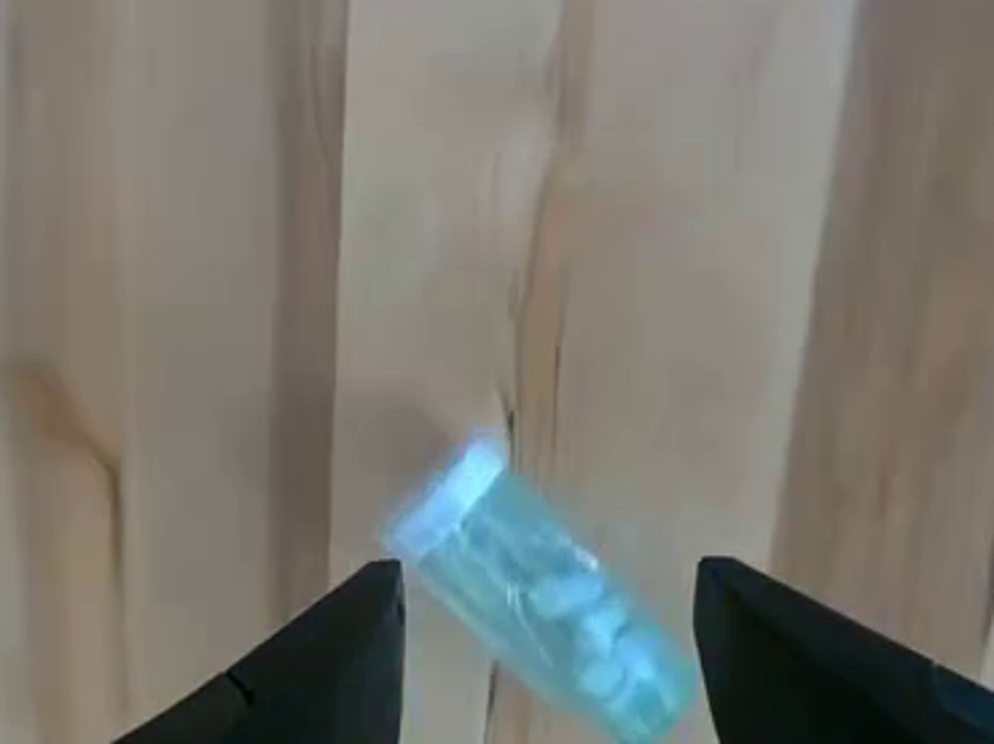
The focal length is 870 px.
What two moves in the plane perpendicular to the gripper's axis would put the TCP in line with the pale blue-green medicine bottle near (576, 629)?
1 centimeter right, 4 centimeters down
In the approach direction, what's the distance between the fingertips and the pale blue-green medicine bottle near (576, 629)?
5 centimeters
